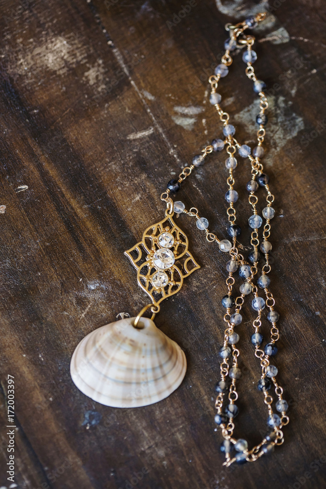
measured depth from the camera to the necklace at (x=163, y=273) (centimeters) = 23.2
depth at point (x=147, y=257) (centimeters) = 23.4
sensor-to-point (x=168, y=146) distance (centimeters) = 25.1
